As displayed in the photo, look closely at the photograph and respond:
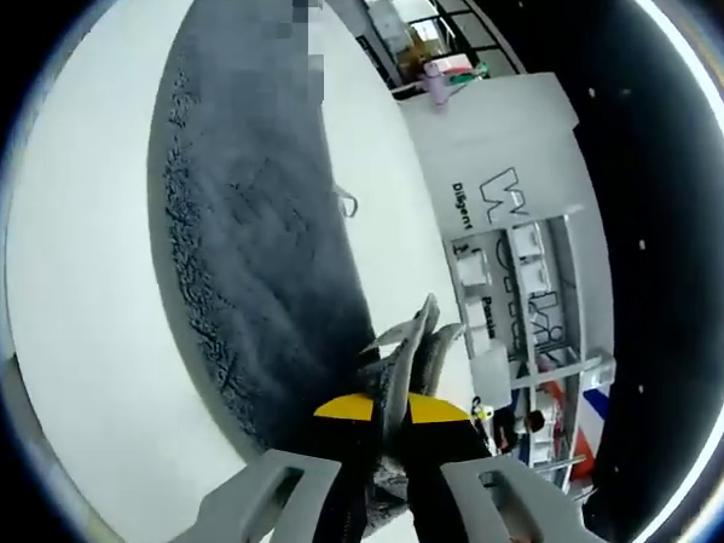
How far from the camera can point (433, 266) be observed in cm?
69.0

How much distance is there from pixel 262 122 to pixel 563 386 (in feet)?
11.673

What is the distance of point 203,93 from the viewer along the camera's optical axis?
0.093m

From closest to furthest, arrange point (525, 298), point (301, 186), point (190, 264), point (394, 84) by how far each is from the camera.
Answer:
point (190, 264) → point (301, 186) → point (525, 298) → point (394, 84)

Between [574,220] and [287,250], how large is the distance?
3.062 metres

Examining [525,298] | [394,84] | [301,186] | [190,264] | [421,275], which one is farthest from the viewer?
[394,84]

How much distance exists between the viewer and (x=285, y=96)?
17.0 centimetres

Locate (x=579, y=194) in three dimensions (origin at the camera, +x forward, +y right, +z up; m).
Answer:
(1.964, 2.356, 0.884)

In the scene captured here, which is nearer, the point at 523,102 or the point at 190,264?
the point at 190,264

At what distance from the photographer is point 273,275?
0.444ft

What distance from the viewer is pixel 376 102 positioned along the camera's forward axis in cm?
57.3

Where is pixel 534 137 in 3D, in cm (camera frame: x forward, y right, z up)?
(200.9, 180.8, 147.4)

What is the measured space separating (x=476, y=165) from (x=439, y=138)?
0.494 meters

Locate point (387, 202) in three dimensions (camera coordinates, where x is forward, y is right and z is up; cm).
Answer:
(41.8, 4.1, 11.5)

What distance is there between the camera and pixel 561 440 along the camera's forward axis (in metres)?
2.097

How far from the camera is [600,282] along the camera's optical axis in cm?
195.9

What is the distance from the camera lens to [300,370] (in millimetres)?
136

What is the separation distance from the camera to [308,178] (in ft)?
0.622

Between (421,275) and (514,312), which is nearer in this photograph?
(421,275)

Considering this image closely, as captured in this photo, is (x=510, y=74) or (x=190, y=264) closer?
(x=190, y=264)

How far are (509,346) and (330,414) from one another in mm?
3045

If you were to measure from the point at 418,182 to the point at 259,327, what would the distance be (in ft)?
2.735

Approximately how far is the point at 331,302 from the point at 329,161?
0.139 metres
